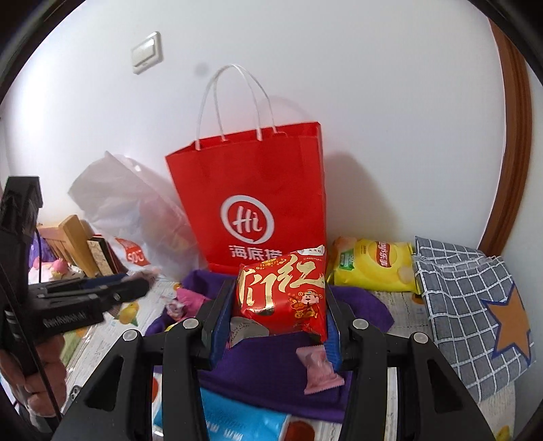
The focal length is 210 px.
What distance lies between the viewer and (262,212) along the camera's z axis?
287mm

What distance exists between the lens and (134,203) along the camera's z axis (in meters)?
0.312

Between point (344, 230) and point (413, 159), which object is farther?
point (344, 230)

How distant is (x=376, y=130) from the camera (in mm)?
303

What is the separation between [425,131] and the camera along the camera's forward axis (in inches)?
10.87

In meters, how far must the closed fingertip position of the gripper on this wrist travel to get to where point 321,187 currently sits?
0.150

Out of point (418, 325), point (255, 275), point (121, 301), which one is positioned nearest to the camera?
point (255, 275)

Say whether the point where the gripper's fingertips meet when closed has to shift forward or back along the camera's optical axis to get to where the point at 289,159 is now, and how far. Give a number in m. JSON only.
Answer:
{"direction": "forward", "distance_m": 0.099}

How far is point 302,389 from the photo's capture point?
0.717 ft

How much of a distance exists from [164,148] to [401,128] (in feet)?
1.594

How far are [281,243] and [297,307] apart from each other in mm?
220

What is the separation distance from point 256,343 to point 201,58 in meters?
0.512

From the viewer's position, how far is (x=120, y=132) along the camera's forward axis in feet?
1.264

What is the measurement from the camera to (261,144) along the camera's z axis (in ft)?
0.743

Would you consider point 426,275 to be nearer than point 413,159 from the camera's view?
Yes

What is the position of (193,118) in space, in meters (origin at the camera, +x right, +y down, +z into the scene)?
(-0.164, -0.223, 0.349)

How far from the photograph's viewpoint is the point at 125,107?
0.343m

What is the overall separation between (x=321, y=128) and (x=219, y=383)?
0.435 m

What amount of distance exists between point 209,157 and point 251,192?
74 millimetres

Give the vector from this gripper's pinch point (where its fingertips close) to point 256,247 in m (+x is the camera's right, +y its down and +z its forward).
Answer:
(-0.032, -0.010, 0.200)

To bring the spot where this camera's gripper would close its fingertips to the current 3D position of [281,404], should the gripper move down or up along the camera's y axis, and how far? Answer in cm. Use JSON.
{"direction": "down", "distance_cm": 17.2}

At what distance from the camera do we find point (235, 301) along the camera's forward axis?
0.331ft

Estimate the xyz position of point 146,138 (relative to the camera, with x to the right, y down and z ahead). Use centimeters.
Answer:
(-30.3, -21.6, 38.7)

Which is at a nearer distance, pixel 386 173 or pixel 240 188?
pixel 240 188

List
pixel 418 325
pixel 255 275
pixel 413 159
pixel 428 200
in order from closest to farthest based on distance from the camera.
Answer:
pixel 255 275, pixel 418 325, pixel 413 159, pixel 428 200

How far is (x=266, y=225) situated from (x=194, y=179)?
12.4cm

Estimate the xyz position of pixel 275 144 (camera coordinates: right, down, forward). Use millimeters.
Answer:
(-1, -97, 222)
